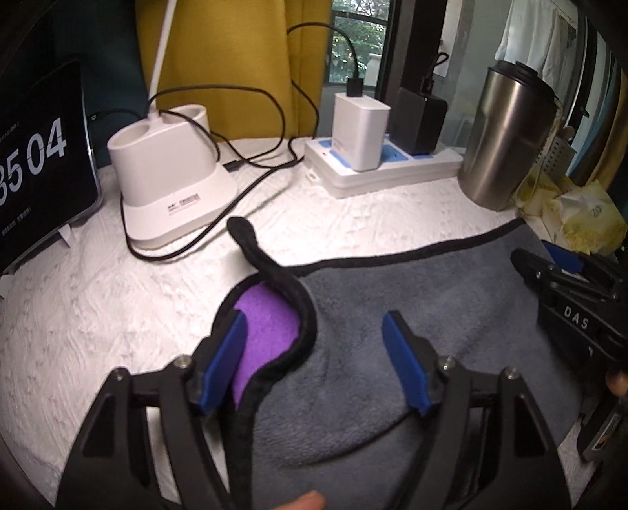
Prompt: distance from camera to pixel (218, 202)? A rough figure will do.
Response: 0.17 m

Prompt: Estimate how far from the lens pixel (310, 431) is. A rough figure will do.
Response: 0.07 m

Prompt: Compute the norm of the vector from pixel (133, 286) to pixel (270, 348). A rough figure will do.
Response: 0.10 m

Prompt: Can you tell how far pixel (153, 302) is from the camera? A rough figure will do.
Response: 0.12 m

Prompt: Need to know the nearer one: pixel (133, 286) or pixel (406, 354).
Response: pixel (406, 354)

